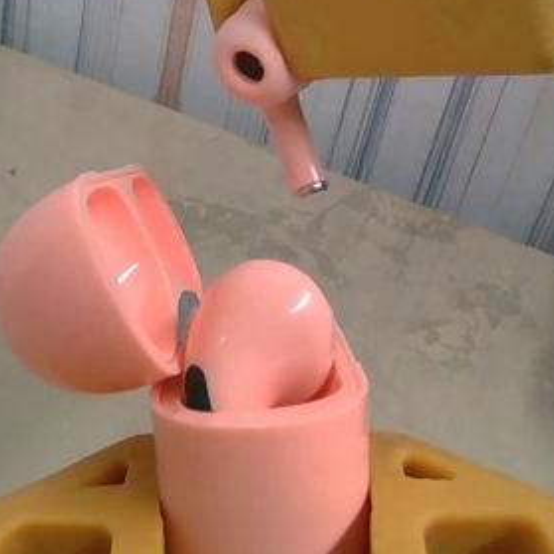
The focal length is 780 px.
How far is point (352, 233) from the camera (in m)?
0.63
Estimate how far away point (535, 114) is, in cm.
70.7
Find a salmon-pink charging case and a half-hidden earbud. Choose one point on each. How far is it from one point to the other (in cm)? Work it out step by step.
Salmon-pink charging case: pixel (263, 483), depth ≈ 6.7 cm
Half-hidden earbud: pixel (263, 324), depth ≈ 7.4 cm
Gap in the image plane ≈ 1.3 cm
Depth gap = 7.4 - 6.7 = 0.7 cm
Distance = sqrt(gap in the image plane^2 + depth gap^2) = sqrt(1.3^2 + 0.7^2) = 1.5 cm
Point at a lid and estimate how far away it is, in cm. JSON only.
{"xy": [96, 269], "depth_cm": 7.1}
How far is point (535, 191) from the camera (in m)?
0.73
